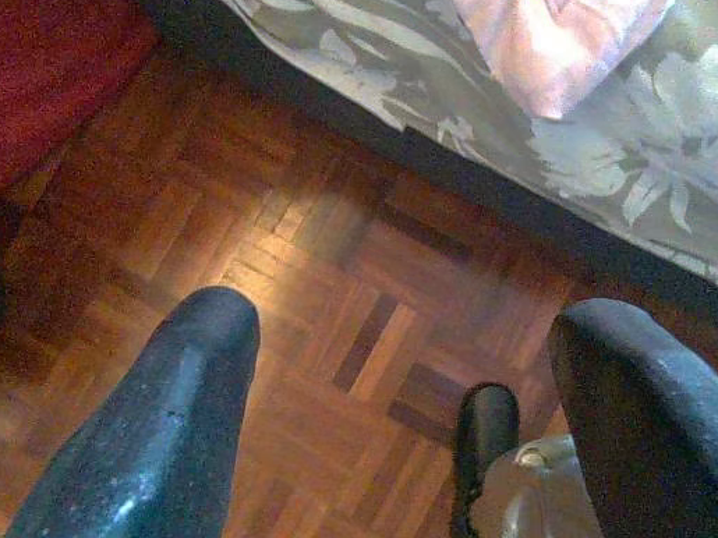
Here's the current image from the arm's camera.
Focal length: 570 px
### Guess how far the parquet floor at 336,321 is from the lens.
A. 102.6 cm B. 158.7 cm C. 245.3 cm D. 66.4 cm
D

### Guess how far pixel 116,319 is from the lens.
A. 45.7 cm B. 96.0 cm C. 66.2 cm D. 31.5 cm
C

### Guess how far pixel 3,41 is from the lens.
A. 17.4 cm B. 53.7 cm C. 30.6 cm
B

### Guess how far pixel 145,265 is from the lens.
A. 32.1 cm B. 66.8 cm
B

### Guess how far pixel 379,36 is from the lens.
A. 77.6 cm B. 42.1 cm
B

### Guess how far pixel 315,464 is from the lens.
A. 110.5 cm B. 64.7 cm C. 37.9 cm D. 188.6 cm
B

